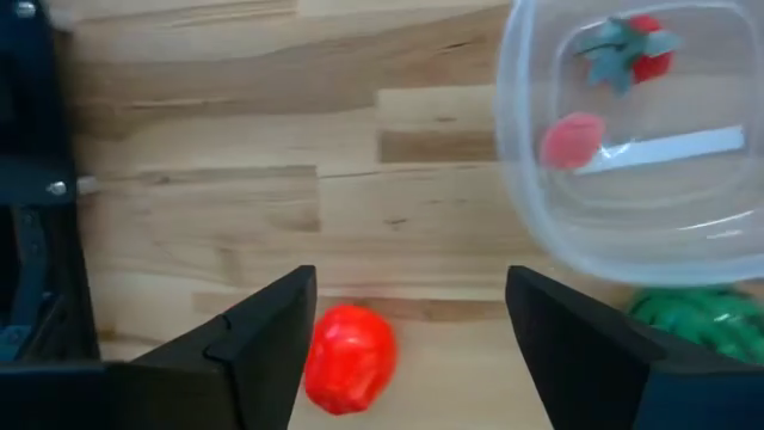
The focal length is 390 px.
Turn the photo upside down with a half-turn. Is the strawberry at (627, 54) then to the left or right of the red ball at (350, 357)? left
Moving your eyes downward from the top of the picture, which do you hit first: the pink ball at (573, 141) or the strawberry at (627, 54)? the strawberry
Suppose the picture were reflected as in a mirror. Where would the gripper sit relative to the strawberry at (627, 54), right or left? right
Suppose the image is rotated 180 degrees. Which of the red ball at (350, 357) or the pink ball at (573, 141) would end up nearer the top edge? the red ball
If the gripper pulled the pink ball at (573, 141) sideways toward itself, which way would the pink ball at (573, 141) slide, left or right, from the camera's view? left
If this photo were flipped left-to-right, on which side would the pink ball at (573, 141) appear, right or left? left
